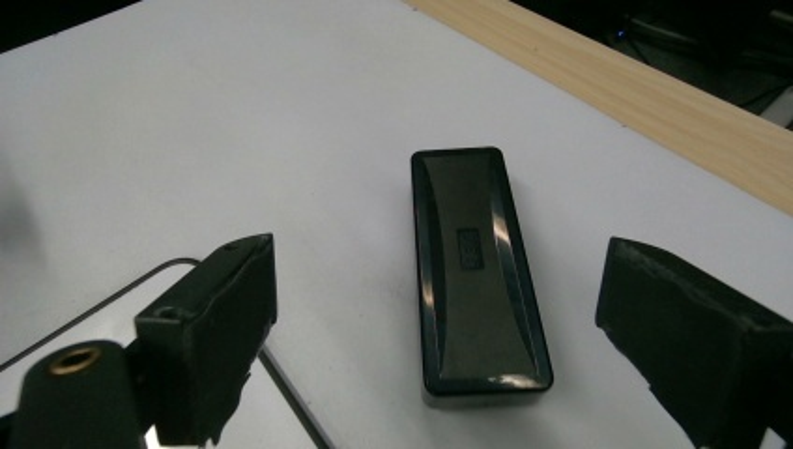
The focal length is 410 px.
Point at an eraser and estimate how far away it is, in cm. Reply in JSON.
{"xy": [477, 275], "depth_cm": 17.5}
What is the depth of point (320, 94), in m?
0.295
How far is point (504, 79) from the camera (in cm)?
29.0
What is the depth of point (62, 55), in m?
0.350
